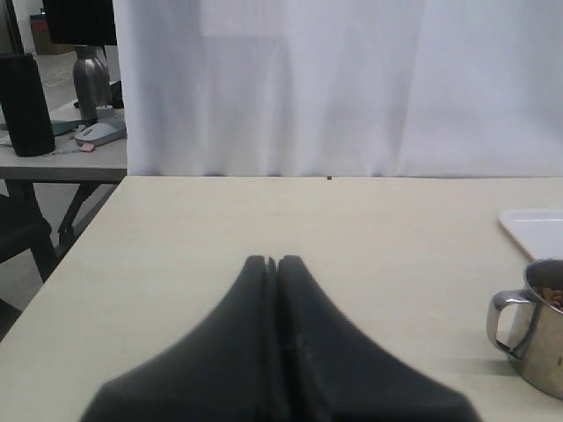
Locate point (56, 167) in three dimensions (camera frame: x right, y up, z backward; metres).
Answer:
(-0.405, 0.043, -0.792)

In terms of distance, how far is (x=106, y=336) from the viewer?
38.9cm

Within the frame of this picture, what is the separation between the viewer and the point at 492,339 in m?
0.35

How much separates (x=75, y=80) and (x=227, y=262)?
2.415ft

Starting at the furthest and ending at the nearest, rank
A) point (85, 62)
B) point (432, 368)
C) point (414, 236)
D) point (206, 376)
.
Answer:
point (85, 62) > point (414, 236) > point (432, 368) > point (206, 376)

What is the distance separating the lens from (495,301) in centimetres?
33.8

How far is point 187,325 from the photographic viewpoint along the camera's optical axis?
400mm

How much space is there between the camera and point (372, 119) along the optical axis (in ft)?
2.13

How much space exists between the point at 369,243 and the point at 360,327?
14.4cm

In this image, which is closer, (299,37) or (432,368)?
(432,368)

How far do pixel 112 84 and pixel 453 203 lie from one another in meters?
0.95

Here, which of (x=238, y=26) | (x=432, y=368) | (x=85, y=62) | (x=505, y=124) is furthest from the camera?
(x=85, y=62)

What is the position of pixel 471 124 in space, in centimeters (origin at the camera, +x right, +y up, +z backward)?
(28.6, 10.1, -65.4)

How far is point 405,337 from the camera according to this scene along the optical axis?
0.39m

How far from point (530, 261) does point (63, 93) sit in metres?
4.00

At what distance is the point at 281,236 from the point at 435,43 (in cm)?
34.3

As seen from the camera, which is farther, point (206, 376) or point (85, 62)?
point (85, 62)

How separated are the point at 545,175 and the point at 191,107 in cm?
56.1

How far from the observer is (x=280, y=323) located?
0.10 m

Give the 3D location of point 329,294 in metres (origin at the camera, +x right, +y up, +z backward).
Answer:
(0.050, -0.104, -0.438)

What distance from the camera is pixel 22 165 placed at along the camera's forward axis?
0.80 m

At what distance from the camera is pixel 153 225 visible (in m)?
0.56
